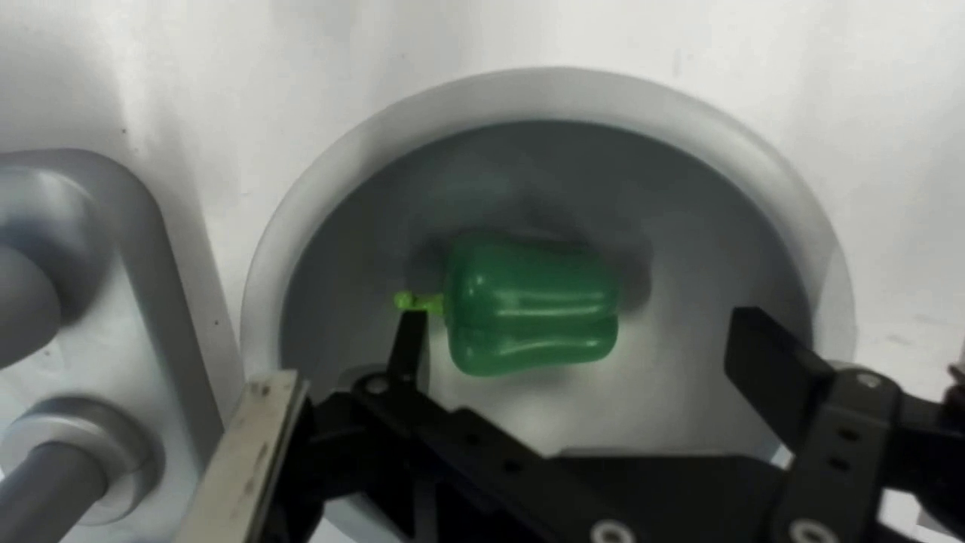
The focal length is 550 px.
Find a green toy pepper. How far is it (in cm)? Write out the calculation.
Pixel: (532, 305)
Edges: (396, 306), (616, 306)
Size in the image = 616 - 396 = 220 px
Actual size ~ 5.9 cm
Depth = focal length * actual size / size in the image = 550 * 5.9 / 220 = 14.8 cm
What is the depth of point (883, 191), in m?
0.132
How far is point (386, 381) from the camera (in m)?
0.116
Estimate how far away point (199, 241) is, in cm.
14.1
